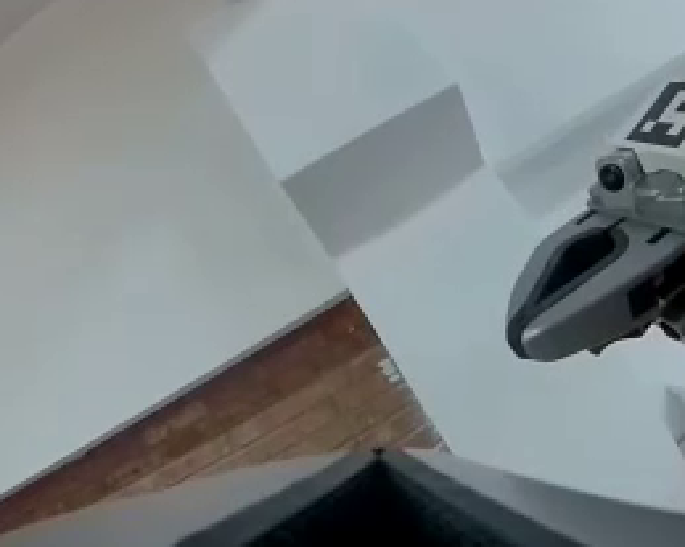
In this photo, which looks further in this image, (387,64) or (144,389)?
(144,389)

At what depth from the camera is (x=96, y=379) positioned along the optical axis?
94.2 centimetres

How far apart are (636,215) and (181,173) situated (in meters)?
1.043

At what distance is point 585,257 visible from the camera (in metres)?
0.208

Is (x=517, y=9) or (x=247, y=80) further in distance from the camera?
(x=517, y=9)

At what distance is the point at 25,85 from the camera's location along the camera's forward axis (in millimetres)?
1189

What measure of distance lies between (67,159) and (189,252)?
56.2 centimetres

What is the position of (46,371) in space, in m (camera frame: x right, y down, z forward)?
(-0.819, 0.271, 0.967)

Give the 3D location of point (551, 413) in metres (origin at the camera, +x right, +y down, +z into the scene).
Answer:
(0.423, 0.291, 0.730)

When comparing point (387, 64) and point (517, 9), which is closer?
point (387, 64)

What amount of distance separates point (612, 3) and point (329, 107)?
1023 mm

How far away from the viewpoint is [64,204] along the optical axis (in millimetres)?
1053

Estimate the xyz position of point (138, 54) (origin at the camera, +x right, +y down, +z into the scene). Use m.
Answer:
(-0.666, -0.699, 1.126)

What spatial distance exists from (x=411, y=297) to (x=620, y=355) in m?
0.472

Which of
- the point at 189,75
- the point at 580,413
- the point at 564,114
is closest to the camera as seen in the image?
the point at 580,413

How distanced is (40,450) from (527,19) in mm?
1845

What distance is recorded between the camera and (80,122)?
1.104 m

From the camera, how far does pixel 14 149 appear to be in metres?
1.134

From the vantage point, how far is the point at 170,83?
108.0 centimetres

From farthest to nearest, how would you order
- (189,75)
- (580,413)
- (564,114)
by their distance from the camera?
(189,75)
(564,114)
(580,413)

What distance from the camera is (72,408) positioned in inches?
36.95

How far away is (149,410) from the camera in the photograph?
3.049ft

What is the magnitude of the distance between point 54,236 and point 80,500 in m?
0.794
